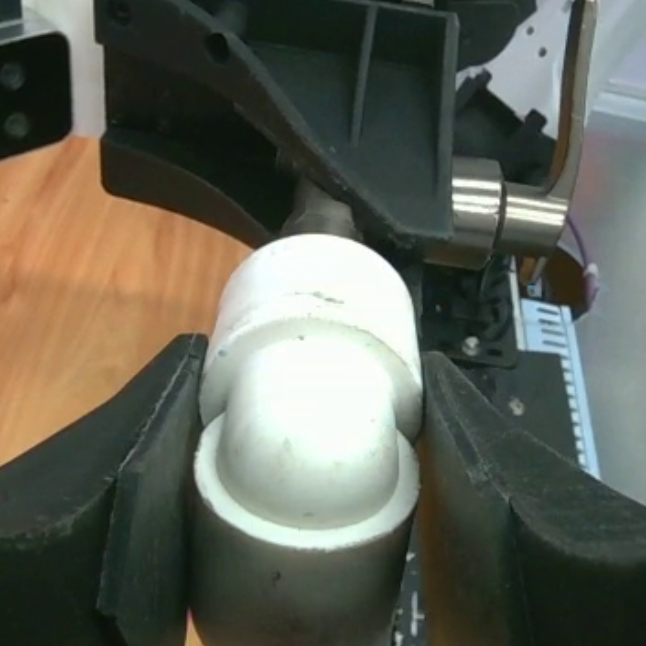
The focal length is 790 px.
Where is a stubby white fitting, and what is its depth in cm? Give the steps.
Position in the image: (310, 390)
Edges: (196, 458), (416, 465)
Apparent size = √((416 − 196)² + (465 − 458)²) = 220 px
Physical size ≈ 3.1 cm
Distance = focal length × physical size / apparent size = 790 × 3.1 / 220 = 11.1 cm
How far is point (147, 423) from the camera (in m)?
0.100
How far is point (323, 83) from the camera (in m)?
0.209
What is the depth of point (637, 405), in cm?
53.9
